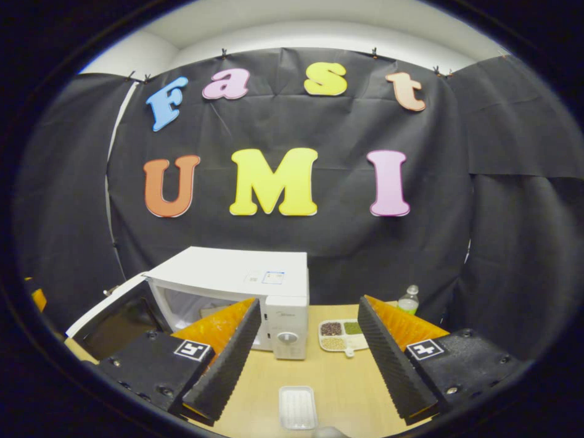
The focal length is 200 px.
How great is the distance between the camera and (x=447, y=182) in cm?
66.0

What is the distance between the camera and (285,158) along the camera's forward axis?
762mm

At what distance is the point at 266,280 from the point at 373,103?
0.88 m

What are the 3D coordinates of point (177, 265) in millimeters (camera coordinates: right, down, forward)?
(-319, 143, 470)

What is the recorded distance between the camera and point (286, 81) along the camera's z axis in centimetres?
69.1

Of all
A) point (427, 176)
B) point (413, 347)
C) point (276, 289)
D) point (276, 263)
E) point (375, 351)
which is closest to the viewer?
point (413, 347)

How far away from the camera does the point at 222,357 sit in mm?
66

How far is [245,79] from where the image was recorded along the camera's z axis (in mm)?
685

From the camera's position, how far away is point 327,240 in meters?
0.76

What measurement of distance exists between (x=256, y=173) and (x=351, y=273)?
60.8 cm

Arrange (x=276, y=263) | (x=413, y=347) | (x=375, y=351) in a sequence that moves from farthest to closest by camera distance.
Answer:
1. (x=276, y=263)
2. (x=375, y=351)
3. (x=413, y=347)

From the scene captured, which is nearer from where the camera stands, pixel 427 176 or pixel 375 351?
pixel 375 351

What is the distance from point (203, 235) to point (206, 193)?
7.98 inches

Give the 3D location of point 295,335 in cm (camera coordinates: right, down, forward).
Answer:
(0.3, 28.3, 35.5)

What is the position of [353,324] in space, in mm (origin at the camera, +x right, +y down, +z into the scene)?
(198, 394, 541)

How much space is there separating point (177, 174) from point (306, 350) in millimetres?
891

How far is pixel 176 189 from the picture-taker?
29.76 inches

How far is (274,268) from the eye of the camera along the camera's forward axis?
497 millimetres

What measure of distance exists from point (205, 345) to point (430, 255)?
0.93 m

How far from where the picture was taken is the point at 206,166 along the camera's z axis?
757 mm

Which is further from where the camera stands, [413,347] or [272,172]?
[272,172]

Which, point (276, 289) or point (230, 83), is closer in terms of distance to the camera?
point (276, 289)

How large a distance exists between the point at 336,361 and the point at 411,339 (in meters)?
0.48
